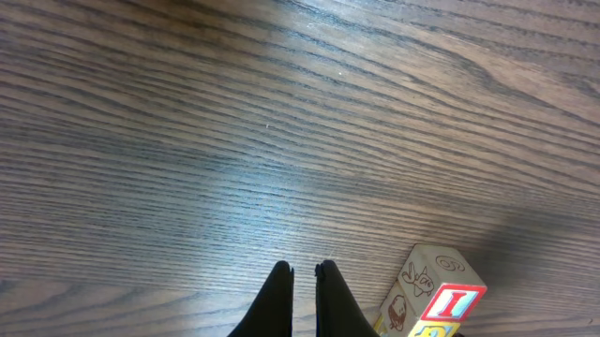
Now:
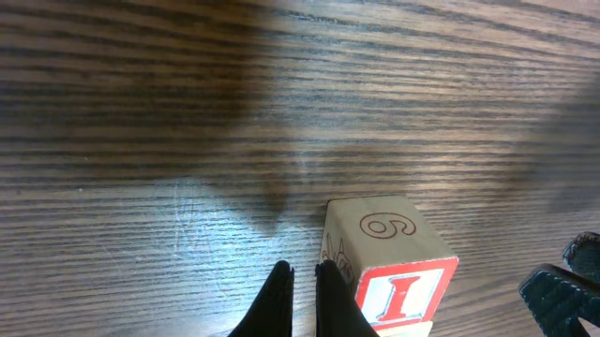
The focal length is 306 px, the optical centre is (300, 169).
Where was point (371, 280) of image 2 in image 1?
[444, 290]
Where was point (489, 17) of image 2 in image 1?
[520, 169]
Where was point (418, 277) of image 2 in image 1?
[465, 294]
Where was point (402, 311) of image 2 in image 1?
[451, 312]
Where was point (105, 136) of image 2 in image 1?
[328, 195]
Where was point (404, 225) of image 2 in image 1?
[458, 265]
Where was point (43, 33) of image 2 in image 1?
[330, 151]
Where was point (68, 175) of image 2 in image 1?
[302, 209]
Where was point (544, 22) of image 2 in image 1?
[546, 174]
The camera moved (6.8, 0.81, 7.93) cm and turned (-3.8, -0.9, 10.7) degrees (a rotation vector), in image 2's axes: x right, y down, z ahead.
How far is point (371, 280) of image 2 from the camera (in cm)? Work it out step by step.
Same point in image 1: (444, 290)
Lens distortion: small
Corrected for the turn = (444, 290) rotated by (3.8, 0.9, -10.7) degrees = (465, 239)
Shift in x = 465 − 371 = 94 px
Pixels from centre = 465 − 300 = 165 px
Depth = (focal length × move right − pixels from centre × move ahead) ÷ shift = (306 × 6.8 − 165 × 7.93) ÷ 94 = (2080.8 − 1308.45) ÷ 94 = 772.35 ÷ 94 = 8.2 cm
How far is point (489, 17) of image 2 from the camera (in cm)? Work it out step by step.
Same point in image 1: (520, 169)
Lens distortion: small
Corrected for the turn = (520, 169) rotated by (3.8, 0.9, -10.7) degrees = (523, 107)
Shift in y = 107 − 17 = 90 px
Pixels from centre = 107 − 169 = -62 px
Depth = (focal length × move down − pixels from centre × move ahead) ÷ shift = (306 × 0.81 − (-62) × 7.93) ÷ 90 = (247.86 − (-491.66)) ÷ 90 = 739.52 ÷ 90 = 8.2 cm
